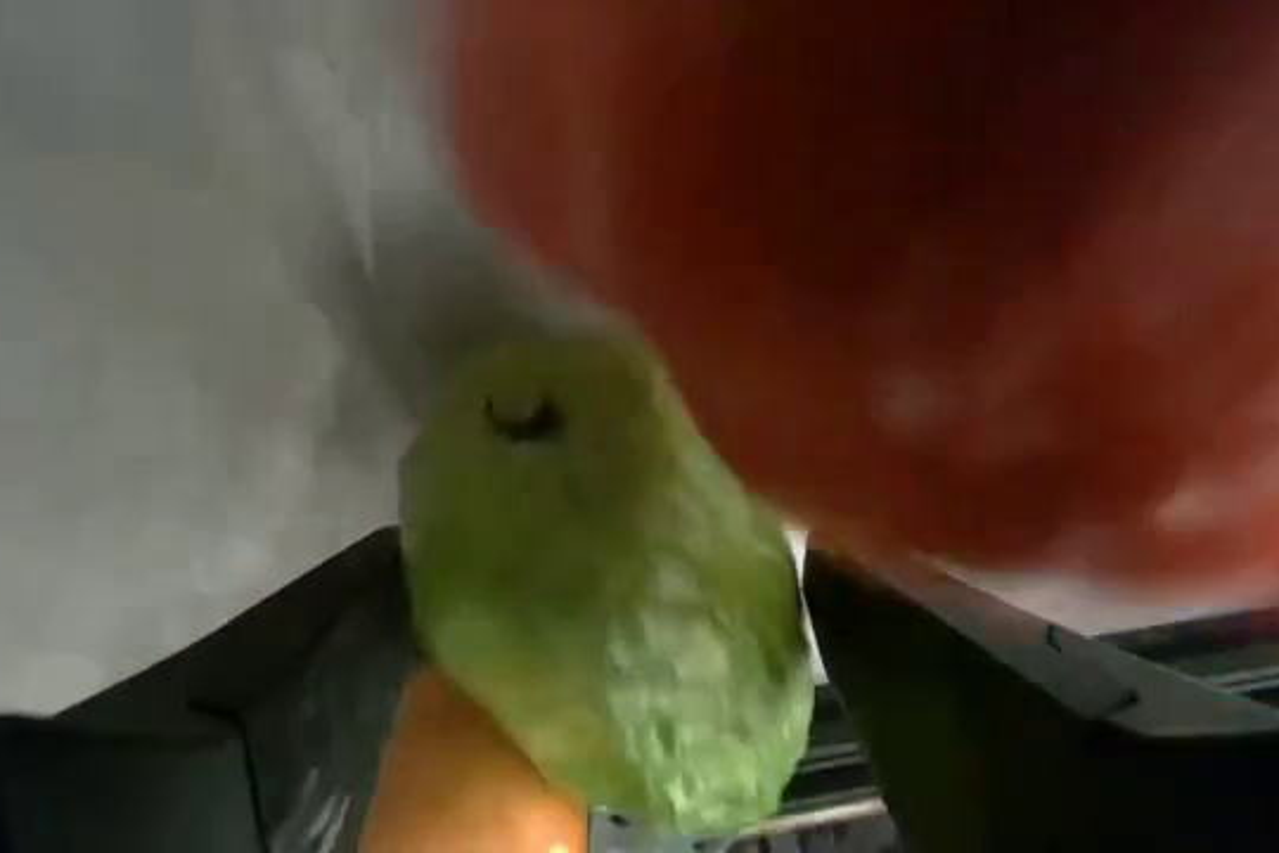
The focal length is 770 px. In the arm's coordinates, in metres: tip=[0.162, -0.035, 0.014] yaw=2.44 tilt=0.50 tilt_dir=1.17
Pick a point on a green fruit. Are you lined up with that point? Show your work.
Green fruit: at (602, 603)
Where the gripper would land: (613, 564)
Error right in the picture: about -0.006 m
Error up in the picture: about 0.016 m (measured parallel to the ground, though from here the point appears below the landing spot)
Picture right, in the arm's axes = (cos(yaw), sin(yaw)) = (cos(2.44), sin(2.44)) = (-0.764, 0.645)
Picture up, in the arm's axes = (-sin(yaw), cos(yaw)) = (-0.645, -0.764)
Move = error right * picture right + error up * picture up = -0.006 * (-0.764, 0.645) + 0.016 * (-0.645, -0.764) = (-0.006, -0.016) m
Goal = tip + move = (0.162, -0.035) + (-0.006, -0.016) = (0.156, -0.051) m
Distance to move = sqrt((-0.006)^2 + (-0.016)^2) = 0.017 m
Lined up (within 0.02 m)? 0.017 < 0.02, so yes
